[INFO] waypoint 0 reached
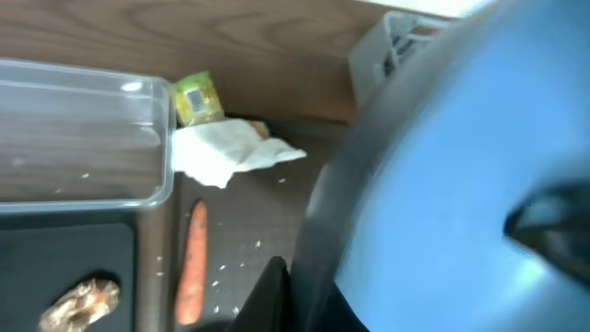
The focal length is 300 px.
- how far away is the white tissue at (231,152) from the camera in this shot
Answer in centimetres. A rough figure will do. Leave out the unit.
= 38
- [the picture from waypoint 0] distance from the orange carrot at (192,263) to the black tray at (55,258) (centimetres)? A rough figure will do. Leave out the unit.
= 14
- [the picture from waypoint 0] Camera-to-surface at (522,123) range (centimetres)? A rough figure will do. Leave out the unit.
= 12
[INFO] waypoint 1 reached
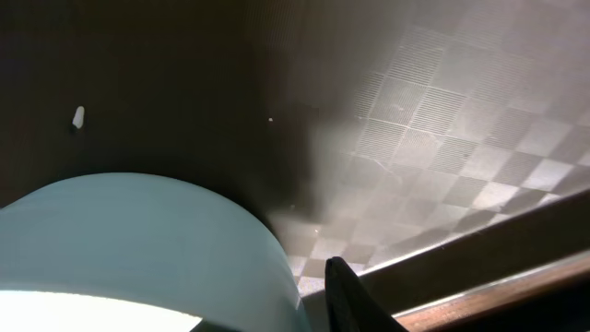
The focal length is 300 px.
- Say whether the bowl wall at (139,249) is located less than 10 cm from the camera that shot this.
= Yep.
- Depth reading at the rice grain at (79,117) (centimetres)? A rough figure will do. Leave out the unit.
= 8
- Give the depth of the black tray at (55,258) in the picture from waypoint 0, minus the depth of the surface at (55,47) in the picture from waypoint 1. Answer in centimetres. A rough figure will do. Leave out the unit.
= 24
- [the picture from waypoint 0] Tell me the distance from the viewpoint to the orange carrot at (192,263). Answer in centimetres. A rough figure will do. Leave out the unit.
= 34
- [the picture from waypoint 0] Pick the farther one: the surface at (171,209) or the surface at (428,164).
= surface at (171,209)
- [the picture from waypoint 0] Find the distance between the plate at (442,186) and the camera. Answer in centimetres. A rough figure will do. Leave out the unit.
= 12
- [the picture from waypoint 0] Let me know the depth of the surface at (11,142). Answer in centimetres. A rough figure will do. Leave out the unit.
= 33
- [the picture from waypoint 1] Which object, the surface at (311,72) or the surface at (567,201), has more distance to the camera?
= surface at (567,201)
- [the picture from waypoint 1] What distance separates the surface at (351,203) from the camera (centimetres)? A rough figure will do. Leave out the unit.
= 10
